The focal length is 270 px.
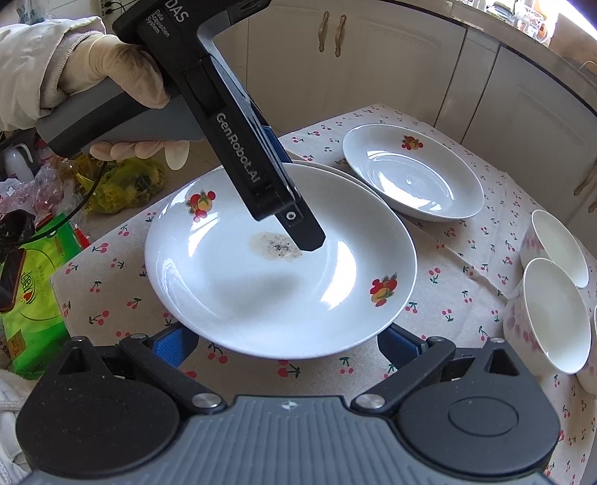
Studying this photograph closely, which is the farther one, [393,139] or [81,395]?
[393,139]

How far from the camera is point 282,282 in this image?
0.158 meters

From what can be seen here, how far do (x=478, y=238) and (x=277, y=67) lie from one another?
2.914 feet

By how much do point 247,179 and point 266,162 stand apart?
1.1 centimetres

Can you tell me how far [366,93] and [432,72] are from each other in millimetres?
219

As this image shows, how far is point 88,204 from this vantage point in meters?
0.882

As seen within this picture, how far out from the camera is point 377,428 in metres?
0.047

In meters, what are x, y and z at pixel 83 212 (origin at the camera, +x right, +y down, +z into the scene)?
(-0.713, -0.150, 0.766)

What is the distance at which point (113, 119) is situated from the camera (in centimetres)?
13.6

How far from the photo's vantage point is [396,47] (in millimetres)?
530

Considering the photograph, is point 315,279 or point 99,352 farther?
point 315,279

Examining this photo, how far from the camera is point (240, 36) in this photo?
2.647 feet

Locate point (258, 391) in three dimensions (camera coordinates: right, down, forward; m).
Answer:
(-0.019, 0.084, 0.158)

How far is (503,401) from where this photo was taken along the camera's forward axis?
45mm

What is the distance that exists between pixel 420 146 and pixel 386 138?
0.163 feet

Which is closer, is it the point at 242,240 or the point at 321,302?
the point at 321,302

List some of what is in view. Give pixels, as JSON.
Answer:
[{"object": "green packet", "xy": [26, 291]}, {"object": "bowls", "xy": [552, 313]}]

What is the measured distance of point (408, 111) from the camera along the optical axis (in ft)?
2.078
